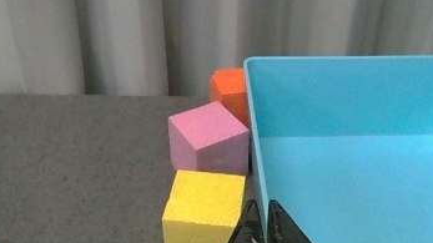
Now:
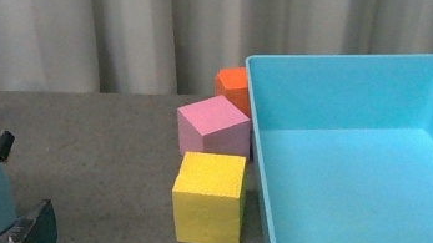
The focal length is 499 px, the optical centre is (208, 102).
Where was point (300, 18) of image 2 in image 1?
[301, 12]
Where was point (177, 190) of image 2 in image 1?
[168, 217]
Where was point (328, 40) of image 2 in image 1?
[332, 39]
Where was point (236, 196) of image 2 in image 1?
[234, 224]
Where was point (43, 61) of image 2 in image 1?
[21, 61]
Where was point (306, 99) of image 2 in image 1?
[310, 103]
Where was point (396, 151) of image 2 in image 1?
[408, 161]
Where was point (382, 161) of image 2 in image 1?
[394, 173]
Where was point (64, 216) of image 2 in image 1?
[42, 241]
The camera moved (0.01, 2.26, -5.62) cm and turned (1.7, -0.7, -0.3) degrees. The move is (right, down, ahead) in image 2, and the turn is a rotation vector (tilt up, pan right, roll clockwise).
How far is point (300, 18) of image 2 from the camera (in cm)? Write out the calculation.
Match in image 1: (301, 12)
Lens distortion: small
Without the rotation = (301, 12) rotated by (-1.7, 0.7, 0.3) degrees = (307, 28)
Parallax in y = 28 - 18 = 10 px
Pixels from centre = 28 - 102 = -74 px
Depth = (focal length * move down - pixels from centre * move ahead) / parallax = (499 * 2.26 - (-74) * (-5.62)) / 10 = (1127.74 - 415.88) / 10 = 711.86 / 10 = 71.2 cm
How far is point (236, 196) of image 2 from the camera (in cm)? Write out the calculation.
Match in image 1: (234, 224)
Lens distortion: small
Without the rotation = (234, 224) rotated by (-1.7, 0.7, 0.3) degrees = (240, 240)
Parallax in y = 240 - 196 = 44 px
Pixels from centre = 240 - 102 = 138 px
Depth = (focal length * move down - pixels from centre * move ahead) / parallax = (499 * 2.26 - 138 * (-5.62)) / 44 = (1127.74 - (-775.56)) / 44 = 1903.3 / 44 = 43.3 cm
